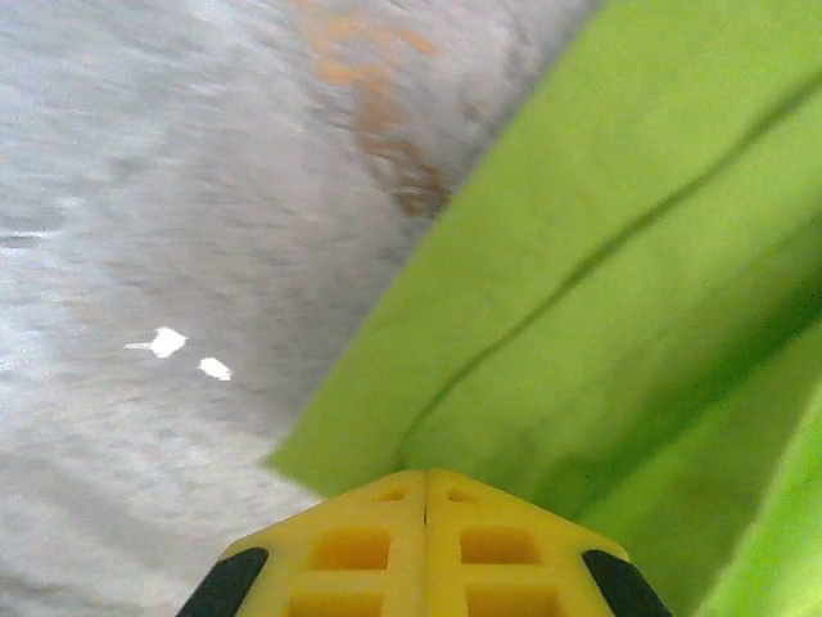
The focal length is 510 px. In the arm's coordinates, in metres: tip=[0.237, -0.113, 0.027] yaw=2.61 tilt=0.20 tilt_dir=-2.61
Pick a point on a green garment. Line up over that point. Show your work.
Green garment: at (595, 343)
Spot straight below the gripper: (418, 461)
Error right in the image ~ 0.036 m
Error up in the image ~ 0.024 m
Image right, in the arm's axes = (cos(yaw), sin(yaw)) = (cos(2.61), sin(2.61)) = (-0.862, 0.507)
Image up, in the arm's axes = (-sin(yaw), cos(yaw)) = (-0.507, -0.862)
Move = error right * image right + error up * image up = 0.036 * (-0.862, 0.507) + 0.024 * (-0.507, -0.862) = (-0.043, -0.002) m
Goal = tip + move = (0.237, -0.113) + (-0.043, -0.002) = (0.194, -0.115) m
Distance to move = sqrt((-0.043)**2 + (-0.002)**2) = 0.043 m
Lined up to begin with (within 0.02 m)? 0.043 >= 0.02, so no
